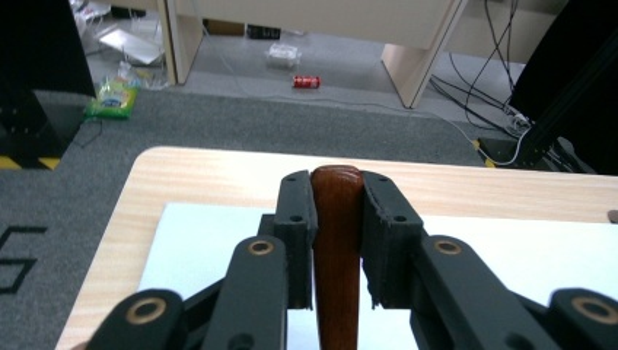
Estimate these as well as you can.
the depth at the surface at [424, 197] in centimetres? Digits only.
34.0
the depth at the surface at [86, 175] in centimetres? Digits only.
106.0
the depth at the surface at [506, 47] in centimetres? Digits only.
145.6
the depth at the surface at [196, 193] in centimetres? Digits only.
29.6
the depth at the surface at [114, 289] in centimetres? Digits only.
22.5
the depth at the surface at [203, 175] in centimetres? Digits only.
31.1
